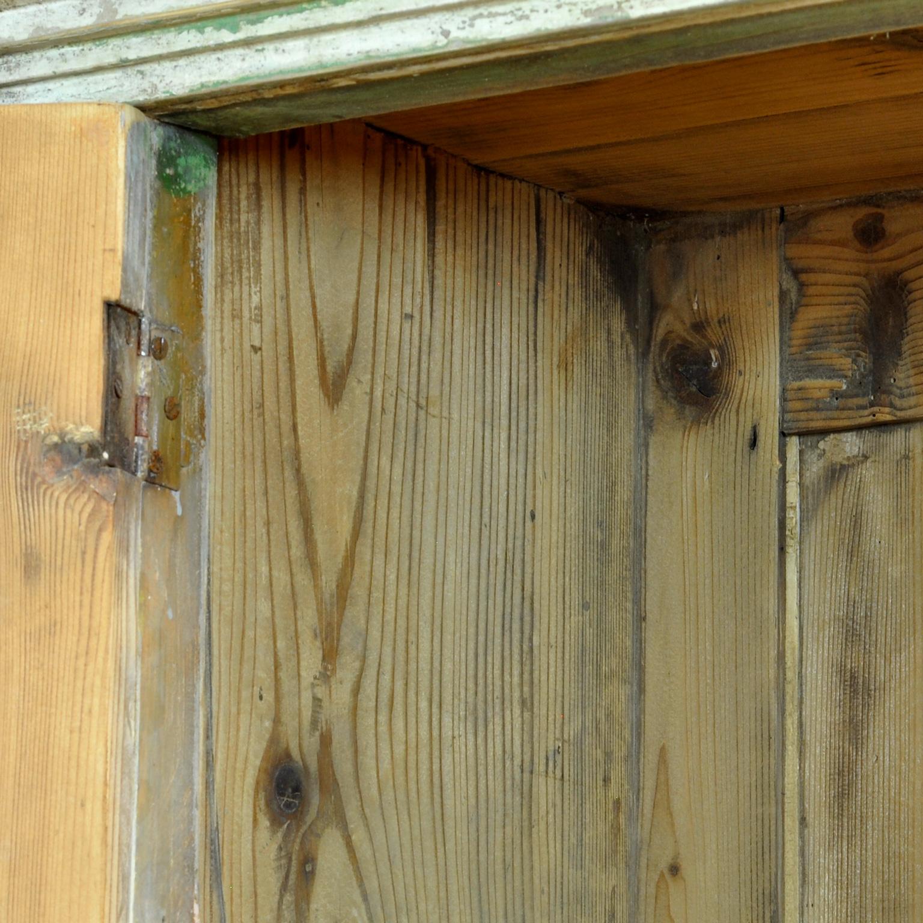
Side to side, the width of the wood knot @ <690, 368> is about 3.2 cm.
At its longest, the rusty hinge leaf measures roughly 6.1 cm.
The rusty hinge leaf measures 2.6 cm across.
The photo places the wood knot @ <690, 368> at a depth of 83.9 cm.
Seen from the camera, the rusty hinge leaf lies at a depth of 64.1 cm.
